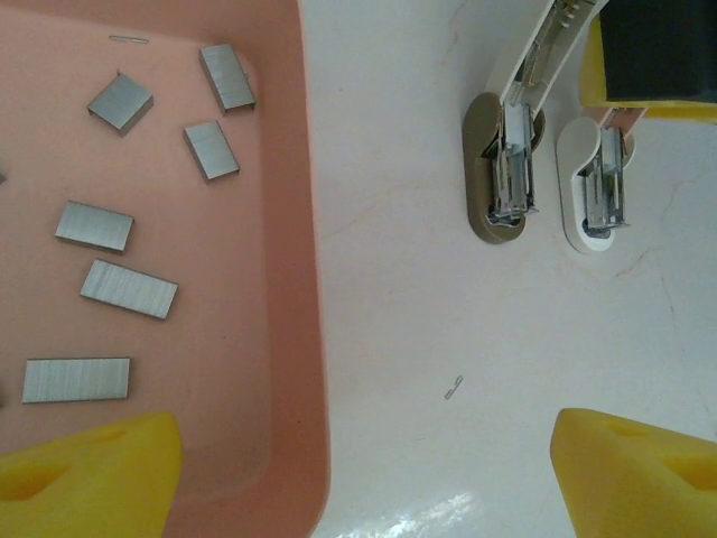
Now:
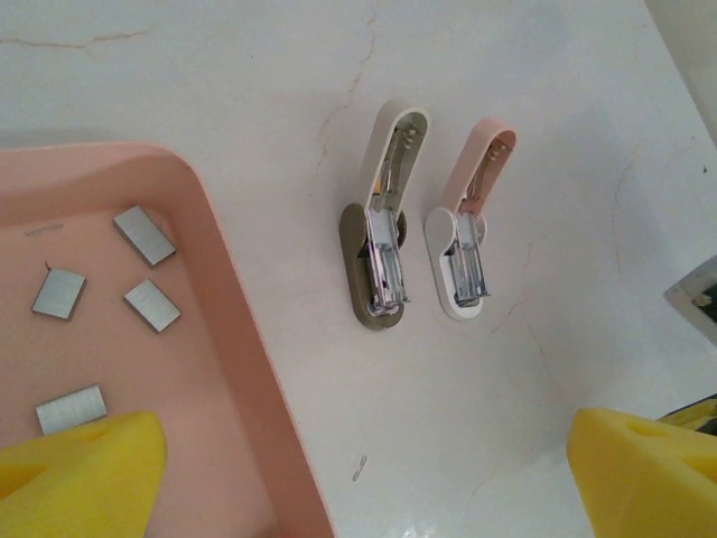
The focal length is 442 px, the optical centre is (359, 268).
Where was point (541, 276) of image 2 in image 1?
[683, 225]
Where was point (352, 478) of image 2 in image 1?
[444, 395]
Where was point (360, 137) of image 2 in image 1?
[496, 30]
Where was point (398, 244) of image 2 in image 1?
[531, 148]
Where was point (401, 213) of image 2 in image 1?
[540, 111]
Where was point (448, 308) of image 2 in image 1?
[573, 236]
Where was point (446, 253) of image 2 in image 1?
[580, 173]
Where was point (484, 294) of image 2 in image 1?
[620, 224]
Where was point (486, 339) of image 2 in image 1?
[610, 280]
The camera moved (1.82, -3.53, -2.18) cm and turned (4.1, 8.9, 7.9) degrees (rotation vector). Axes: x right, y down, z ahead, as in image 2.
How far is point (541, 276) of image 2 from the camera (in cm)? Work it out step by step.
Match in image 1: (683, 225)
Lens distortion: small
Corrected for the turn = (683, 225) rotated by (-4.1, -8.9, -7.9) degrees = (580, 224)
Disparity in y = 224 - 276 = -52 px
Pixels from centre = 224 - 268 = -44 px
Depth = (focal length × move down - pixels from centre × move ahead) / disparity = (442 × (-3.53) - (-44) × (-2.18)) / (-52) = (-1560.26 - 95.92) / (-52) = -1656.18 / (-52) = 31.8 cm
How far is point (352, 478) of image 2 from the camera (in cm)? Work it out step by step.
Match in image 1: (444, 395)
Lens distortion: small
Corrected for the turn = (444, 395) rotated by (-4.1, -8.9, -7.9) degrees = (394, 419)
Disparity in y = 419 - 478 = -59 px
Pixels from centre = 419 - 268 = 151 px
Depth = (focal length × move down - pixels from centre × move ahead) / disparity = (442 × (-3.53) - 151 × (-2.18)) / (-59) = (-1560.26 - (-329.18)) / (-59) = -1231.08 / (-59) = 20.9 cm
